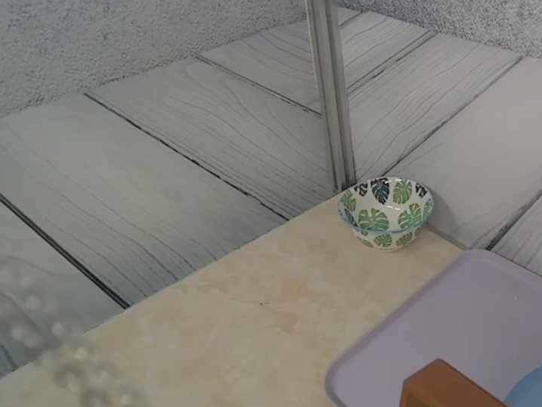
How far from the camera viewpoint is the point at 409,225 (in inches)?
23.19

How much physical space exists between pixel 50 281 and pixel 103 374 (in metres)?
0.133

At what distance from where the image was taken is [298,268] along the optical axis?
0.638 meters

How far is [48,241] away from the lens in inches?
25.27

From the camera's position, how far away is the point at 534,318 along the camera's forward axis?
1.608ft

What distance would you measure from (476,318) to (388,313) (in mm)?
96

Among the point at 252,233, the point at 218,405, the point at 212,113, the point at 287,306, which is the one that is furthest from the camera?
the point at 252,233

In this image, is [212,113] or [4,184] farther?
[212,113]

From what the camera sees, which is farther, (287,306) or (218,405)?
(287,306)

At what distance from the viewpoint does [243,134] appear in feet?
2.313

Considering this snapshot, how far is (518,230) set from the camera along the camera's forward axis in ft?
1.798

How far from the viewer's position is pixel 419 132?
631 millimetres

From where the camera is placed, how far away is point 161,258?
71.2 cm

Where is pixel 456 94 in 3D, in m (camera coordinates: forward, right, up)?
(0.564, 0.219, 0.120)

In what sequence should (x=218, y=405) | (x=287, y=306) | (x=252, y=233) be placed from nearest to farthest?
1. (x=218, y=405)
2. (x=287, y=306)
3. (x=252, y=233)

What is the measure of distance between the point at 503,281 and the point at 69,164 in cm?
49.4

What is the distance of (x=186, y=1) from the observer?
2.021ft

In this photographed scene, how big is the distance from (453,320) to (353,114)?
327 mm

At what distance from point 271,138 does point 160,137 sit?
14.3 centimetres

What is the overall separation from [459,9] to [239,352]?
412 millimetres

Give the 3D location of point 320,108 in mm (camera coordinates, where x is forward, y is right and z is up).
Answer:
(742, 77, 127)

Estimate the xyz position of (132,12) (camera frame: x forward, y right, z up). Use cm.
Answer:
(59.7, -13.5, 18.9)
